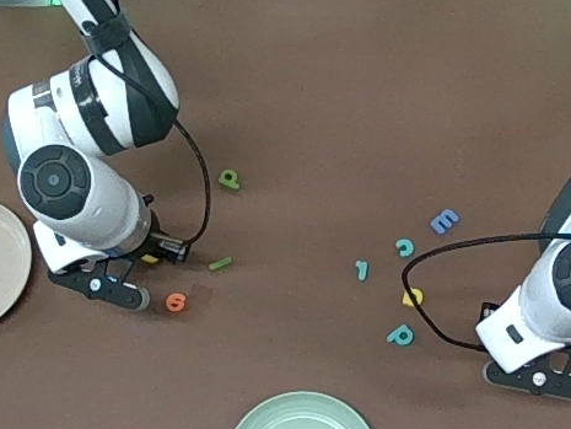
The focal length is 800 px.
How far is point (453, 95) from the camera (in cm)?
121.2
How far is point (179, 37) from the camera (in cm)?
124.6
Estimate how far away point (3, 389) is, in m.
1.067
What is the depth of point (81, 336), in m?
1.089
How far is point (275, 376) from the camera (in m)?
1.072
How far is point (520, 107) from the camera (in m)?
1.204
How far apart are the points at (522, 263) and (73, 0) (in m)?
0.683
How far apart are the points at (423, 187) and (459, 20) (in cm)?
29.3
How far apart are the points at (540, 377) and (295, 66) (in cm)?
61.3
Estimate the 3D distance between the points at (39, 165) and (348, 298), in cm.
48.3
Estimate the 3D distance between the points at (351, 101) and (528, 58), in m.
0.284
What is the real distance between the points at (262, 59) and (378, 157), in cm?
24.1
